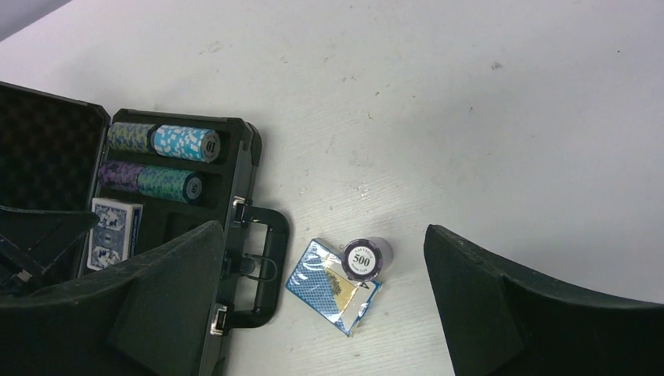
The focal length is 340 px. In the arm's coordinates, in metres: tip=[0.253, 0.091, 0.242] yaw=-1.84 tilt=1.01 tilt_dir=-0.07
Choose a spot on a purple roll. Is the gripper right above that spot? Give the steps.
Purple roll: pixel (118, 172)
Where the gripper would land: (391, 226)
Gap right in the picture: about -0.325 m
Gap up in the picture: about 0.065 m
Picture right, in the arm's axes = (cos(yaw), sin(yaw)) = (cos(-1.84), sin(-1.84)) = (-0.266, -0.964)
Picture up, in the arm's axes = (-sin(yaw), cos(yaw)) = (0.964, -0.266)
Move = gap right * picture right + gap up * picture up = -0.325 * (-0.266, -0.964) + 0.065 * (0.964, -0.266) = (0.149, 0.296) m
New position = tip + move = (0.253, 0.091) + (0.149, 0.296) = (0.402, 0.387) m
Length of the move = sqrt(0.149^2 + 0.296^2) = 0.331 m
Lined up (within 0.02 m)? 0.331 >= 0.02, so no
